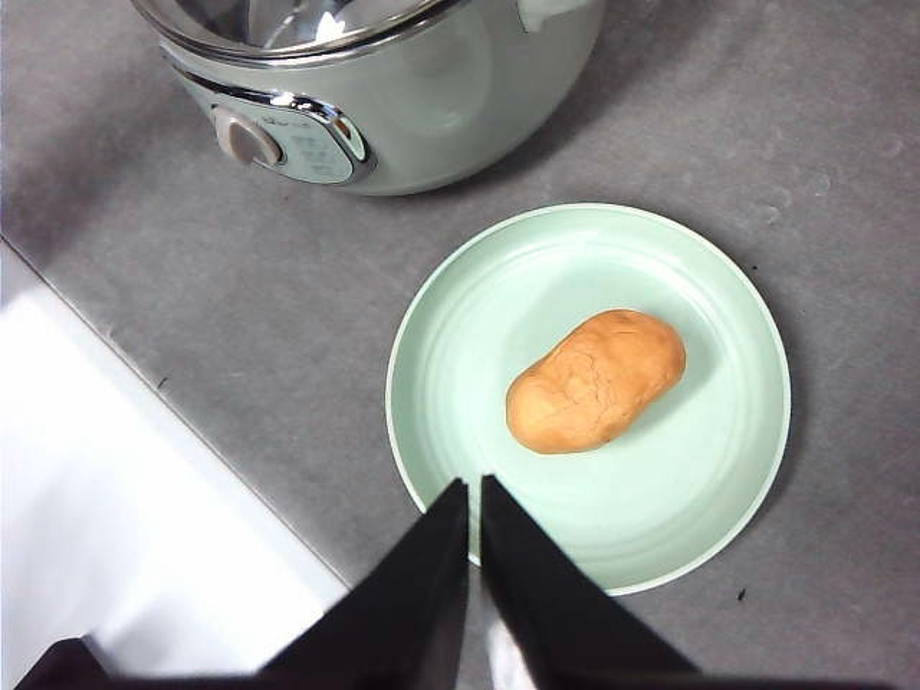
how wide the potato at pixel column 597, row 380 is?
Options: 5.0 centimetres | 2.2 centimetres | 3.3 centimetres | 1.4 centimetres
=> 5.0 centimetres
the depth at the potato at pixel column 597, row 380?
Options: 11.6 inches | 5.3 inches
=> 11.6 inches
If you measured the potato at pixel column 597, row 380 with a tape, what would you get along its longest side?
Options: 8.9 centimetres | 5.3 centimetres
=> 8.9 centimetres
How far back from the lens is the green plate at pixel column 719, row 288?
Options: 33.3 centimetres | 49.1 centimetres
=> 33.3 centimetres
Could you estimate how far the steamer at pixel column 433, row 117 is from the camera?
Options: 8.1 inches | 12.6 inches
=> 12.6 inches
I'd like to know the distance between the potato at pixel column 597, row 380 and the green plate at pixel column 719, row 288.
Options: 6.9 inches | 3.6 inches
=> 3.6 inches
